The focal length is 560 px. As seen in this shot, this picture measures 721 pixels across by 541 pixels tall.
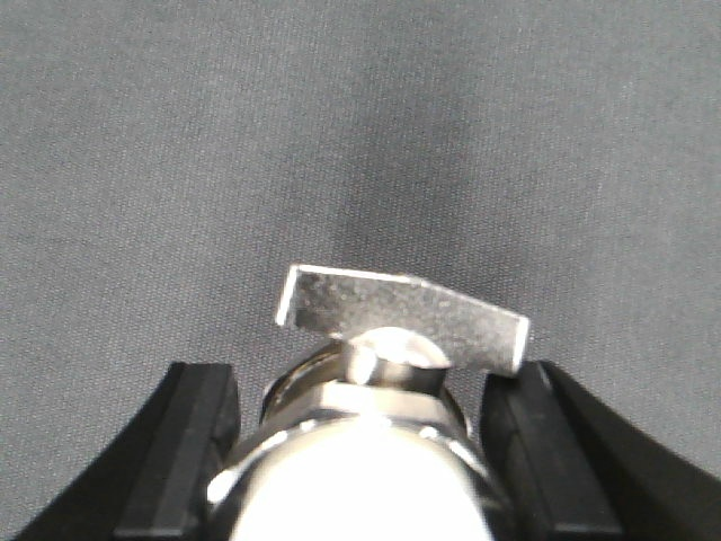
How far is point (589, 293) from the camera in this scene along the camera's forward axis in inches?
10.37

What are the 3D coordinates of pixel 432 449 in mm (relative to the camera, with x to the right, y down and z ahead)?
(11, 29, 82)

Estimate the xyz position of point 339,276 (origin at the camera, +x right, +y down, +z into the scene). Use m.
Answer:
(-0.003, 0.004, 0.094)

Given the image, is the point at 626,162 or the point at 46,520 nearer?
the point at 46,520

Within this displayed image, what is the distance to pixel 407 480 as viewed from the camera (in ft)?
0.250

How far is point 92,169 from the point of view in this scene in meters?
0.267

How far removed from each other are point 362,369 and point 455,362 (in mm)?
17

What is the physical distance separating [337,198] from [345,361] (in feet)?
0.583

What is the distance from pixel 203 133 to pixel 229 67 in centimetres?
3.6

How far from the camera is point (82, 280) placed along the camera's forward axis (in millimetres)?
260

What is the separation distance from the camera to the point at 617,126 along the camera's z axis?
275 millimetres

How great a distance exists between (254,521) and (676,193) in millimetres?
265

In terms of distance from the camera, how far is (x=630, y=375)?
0.259 meters

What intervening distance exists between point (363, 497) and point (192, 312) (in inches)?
7.93

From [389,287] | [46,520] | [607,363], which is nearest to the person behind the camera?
[46,520]

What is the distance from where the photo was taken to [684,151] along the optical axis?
0.274m

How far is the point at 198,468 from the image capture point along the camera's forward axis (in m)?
0.082

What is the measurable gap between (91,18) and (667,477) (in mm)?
303

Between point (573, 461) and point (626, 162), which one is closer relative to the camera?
point (573, 461)

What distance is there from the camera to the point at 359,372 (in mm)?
94

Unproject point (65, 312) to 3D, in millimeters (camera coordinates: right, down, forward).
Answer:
(-134, 28, 258)

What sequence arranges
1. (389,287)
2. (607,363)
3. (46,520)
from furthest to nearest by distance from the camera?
(607,363), (389,287), (46,520)

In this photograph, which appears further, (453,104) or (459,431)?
(453,104)
